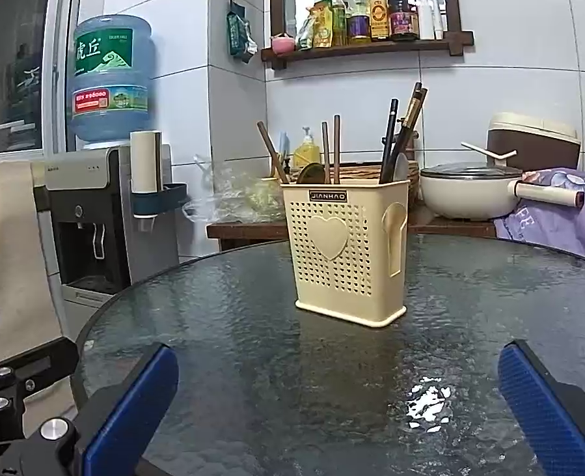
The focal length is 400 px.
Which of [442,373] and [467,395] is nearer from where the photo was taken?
[467,395]

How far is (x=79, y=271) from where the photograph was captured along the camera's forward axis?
1171mm

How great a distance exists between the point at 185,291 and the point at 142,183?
0.542 meters

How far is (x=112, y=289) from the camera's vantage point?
1099mm

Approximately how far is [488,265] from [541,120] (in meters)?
0.713

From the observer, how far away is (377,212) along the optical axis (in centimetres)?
39.5

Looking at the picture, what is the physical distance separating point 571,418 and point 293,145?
4.898 feet

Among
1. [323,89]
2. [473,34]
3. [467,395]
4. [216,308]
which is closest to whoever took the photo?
[467,395]

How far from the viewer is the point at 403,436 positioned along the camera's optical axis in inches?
9.86

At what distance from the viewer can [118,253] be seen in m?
1.051

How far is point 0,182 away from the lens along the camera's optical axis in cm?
95.7

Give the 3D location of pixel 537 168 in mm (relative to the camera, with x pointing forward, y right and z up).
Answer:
(991, 705, 199)

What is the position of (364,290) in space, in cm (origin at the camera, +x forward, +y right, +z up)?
(42.8, 7.8, -5.7)

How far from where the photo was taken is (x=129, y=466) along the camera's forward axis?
8.4 cm

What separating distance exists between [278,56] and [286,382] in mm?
1304

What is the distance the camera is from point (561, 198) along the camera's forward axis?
748 millimetres

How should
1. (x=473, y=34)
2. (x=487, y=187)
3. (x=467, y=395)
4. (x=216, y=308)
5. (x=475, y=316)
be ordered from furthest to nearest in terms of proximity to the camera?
(x=473, y=34)
(x=487, y=187)
(x=216, y=308)
(x=475, y=316)
(x=467, y=395)

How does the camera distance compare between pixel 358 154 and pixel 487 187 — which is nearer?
pixel 487 187

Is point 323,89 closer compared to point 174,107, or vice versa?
point 174,107

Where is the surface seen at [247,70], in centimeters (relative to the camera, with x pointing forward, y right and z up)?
(136.0, -17.3, 60.4)

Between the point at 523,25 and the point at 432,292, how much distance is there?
1.179 m

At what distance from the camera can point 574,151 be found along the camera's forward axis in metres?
0.952

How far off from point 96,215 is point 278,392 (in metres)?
0.921
